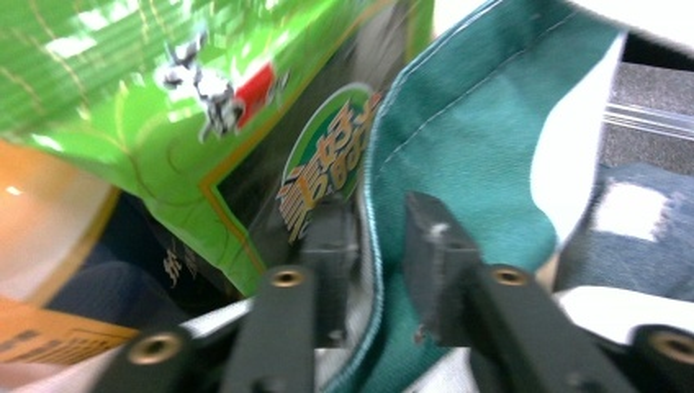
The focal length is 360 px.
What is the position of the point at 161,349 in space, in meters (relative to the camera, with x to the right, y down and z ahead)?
(-0.032, 0.026, 0.060)

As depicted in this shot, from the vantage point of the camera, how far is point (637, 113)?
1.04m

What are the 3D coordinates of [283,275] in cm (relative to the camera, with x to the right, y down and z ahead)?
(-1.3, 1.6, 7.3)

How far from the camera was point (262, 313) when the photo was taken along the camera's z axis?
0.06 meters

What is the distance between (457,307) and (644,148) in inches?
48.08

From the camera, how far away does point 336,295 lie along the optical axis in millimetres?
79

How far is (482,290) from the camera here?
6.8 centimetres

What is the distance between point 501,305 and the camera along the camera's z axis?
6.2cm

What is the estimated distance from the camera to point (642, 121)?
1.03 meters

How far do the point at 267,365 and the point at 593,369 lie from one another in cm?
4.5

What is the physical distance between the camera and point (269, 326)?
2.29 inches

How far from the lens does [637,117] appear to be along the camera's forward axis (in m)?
1.04
